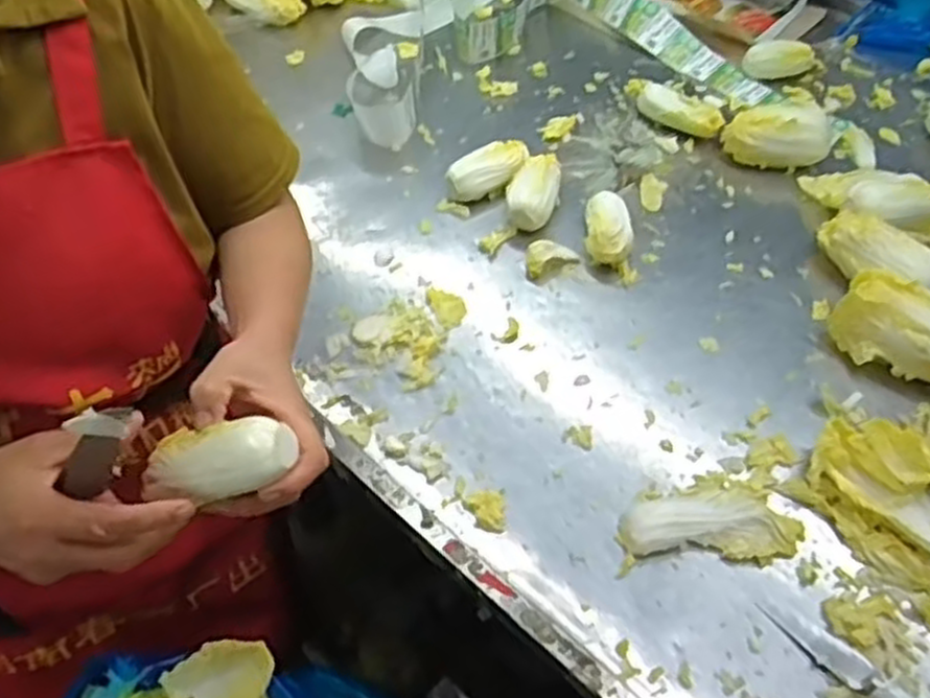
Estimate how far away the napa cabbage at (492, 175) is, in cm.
99.1
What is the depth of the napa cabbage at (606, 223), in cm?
94.8
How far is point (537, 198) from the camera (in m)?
0.949
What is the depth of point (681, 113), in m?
1.081
